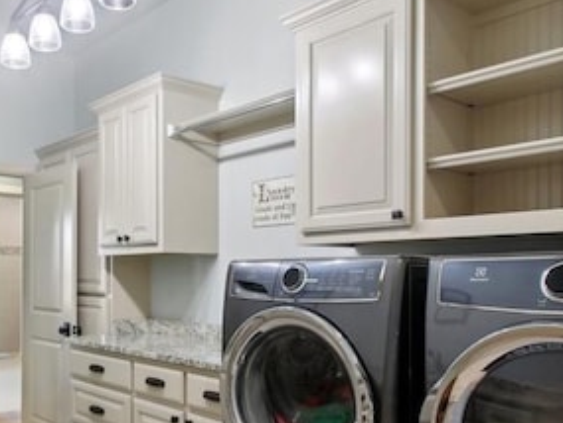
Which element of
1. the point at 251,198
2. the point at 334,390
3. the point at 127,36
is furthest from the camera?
the point at 127,36

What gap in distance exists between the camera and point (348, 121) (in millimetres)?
2291

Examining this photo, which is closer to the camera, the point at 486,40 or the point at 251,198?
the point at 486,40

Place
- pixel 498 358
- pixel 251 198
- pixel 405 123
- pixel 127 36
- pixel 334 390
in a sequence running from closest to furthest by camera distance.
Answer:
pixel 498 358 → pixel 334 390 → pixel 405 123 → pixel 251 198 → pixel 127 36

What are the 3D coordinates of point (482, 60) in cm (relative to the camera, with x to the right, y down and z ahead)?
(70, -54, 238)

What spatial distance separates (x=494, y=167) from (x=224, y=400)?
4.07 ft

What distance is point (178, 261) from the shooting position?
3.40 metres

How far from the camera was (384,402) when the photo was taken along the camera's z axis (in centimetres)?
158

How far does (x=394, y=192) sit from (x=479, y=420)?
2.89 feet

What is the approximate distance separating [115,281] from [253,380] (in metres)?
1.68

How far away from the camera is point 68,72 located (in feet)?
14.5

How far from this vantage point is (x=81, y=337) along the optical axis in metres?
3.42

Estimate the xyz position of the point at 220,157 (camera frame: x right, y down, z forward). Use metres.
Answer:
(-0.35, -0.29, 3.26)

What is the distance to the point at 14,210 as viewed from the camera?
7.44 metres

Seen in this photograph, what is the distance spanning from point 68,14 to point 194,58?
1.30 meters

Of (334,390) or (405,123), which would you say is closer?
(334,390)

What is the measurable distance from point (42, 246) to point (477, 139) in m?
2.78

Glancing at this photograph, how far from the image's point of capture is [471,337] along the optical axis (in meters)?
1.47

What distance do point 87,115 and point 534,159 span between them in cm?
317

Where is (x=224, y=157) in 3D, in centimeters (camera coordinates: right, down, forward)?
(-33, -29, 324)

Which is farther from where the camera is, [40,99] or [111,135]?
[40,99]

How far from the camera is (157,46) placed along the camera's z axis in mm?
3764

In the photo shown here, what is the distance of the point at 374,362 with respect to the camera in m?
1.61
